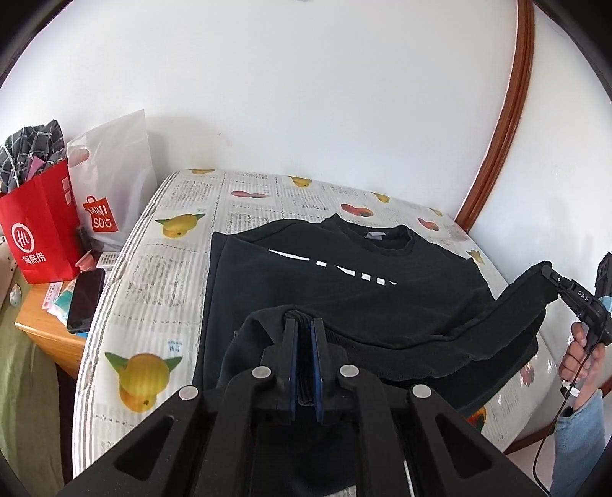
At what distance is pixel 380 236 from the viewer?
42.5 cm

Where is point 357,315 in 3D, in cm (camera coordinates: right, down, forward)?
(6.4, 5.8, 26.1)

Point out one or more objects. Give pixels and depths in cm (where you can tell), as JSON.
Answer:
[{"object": "white shopping bag", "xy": [111, 184], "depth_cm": 33.3}, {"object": "phone", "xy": [86, 300]}, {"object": "red paper bag", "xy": [38, 229]}]

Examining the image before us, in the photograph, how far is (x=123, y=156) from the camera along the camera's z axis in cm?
33.0

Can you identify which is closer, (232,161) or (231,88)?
(231,88)

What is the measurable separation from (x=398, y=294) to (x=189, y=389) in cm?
29.3

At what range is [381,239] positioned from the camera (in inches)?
16.53

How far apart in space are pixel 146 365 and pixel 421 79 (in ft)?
2.556

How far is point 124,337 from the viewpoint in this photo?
0.590ft

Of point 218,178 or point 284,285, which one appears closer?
point 284,285

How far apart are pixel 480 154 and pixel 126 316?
1007 mm

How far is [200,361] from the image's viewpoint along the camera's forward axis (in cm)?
18.6

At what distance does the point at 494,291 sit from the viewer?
17.26 inches

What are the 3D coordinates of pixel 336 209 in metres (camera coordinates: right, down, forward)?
(0.073, -0.117, 0.488)

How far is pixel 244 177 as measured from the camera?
1.615ft

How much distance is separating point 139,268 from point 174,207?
0.487ft

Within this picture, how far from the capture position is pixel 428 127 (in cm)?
51.0

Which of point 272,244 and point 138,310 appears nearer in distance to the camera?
point 138,310
